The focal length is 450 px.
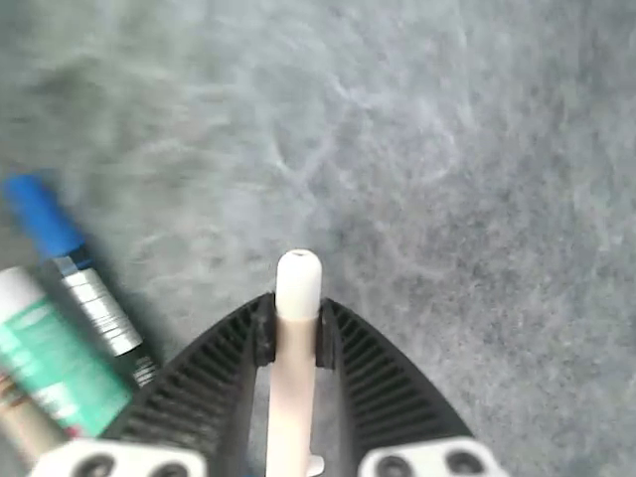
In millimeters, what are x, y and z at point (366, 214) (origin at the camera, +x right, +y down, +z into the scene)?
(12, -8, 140)

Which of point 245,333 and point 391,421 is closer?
point 391,421

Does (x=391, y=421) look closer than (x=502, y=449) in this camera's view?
Yes

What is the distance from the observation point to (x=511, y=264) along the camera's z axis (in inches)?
5.76

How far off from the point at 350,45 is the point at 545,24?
56 mm

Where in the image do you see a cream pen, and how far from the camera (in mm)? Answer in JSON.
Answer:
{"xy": [296, 276], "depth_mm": 118}

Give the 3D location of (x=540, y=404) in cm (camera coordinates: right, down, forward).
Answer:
(7.5, 5.8, 15.9)

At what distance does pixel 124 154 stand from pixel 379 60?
80mm

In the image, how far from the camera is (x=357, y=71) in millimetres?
130

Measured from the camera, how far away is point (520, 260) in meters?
0.146

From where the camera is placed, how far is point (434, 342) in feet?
0.498

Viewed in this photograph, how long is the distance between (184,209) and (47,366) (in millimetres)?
61

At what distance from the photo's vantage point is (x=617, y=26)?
0.130 m

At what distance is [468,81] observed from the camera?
0.132m

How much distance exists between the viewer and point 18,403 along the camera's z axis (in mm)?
145

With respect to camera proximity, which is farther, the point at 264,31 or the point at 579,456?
the point at 579,456

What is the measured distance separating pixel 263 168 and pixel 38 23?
73mm

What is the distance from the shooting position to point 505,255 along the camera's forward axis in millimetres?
146
